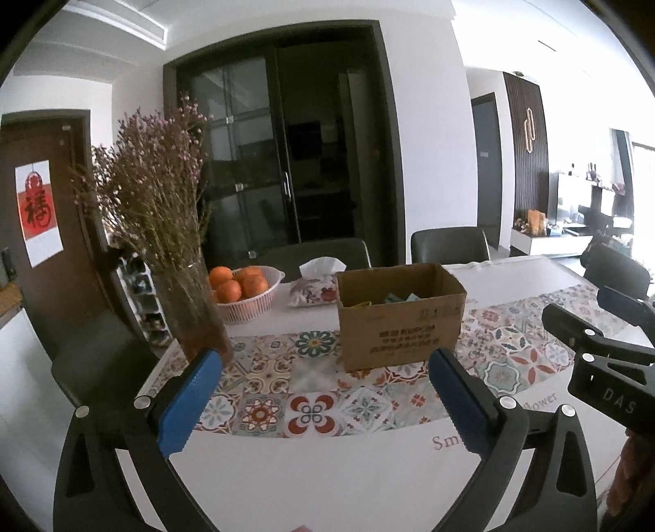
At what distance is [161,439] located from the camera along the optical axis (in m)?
0.055

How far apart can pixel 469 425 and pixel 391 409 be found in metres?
0.360

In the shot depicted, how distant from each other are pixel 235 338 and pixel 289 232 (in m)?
1.246

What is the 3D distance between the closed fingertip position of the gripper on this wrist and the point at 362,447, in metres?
0.299

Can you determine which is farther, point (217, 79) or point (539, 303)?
point (217, 79)

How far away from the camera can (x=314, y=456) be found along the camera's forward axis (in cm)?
31.3

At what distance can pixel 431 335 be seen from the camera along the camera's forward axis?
436 mm

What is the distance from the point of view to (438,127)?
1.342 m

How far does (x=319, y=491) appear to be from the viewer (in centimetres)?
25.8

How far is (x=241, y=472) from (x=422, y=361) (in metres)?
0.397

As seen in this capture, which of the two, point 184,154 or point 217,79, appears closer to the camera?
point 184,154

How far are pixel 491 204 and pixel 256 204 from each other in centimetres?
294.1

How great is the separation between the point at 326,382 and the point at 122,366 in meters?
0.669

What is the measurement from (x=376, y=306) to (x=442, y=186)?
1489 millimetres

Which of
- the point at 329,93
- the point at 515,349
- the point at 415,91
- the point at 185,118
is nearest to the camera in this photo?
the point at 185,118

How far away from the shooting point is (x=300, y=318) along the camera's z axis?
0.675 meters

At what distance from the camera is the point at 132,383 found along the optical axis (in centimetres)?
57.8

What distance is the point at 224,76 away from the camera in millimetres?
1256

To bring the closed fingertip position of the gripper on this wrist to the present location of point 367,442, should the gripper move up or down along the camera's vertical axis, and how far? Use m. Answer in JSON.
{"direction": "down", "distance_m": 0.221}

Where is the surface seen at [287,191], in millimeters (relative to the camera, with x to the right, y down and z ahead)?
(-250, -593, 1636)

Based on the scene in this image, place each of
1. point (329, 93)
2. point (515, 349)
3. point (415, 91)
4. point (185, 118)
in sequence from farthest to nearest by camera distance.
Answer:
1. point (329, 93)
2. point (415, 91)
3. point (515, 349)
4. point (185, 118)

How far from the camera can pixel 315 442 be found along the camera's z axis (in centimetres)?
33.9

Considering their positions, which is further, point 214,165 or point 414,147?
point 214,165

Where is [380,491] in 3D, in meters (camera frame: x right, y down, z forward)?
(0.077, 0.292, 0.246)

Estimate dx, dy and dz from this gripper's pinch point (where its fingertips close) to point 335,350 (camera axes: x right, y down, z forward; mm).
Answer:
(24, 126, 410)

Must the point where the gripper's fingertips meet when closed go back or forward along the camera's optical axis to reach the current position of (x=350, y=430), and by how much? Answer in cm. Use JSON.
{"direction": "forward", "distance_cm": 22.3}

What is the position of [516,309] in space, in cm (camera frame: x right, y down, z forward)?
(54.3, 8.7, 55.6)
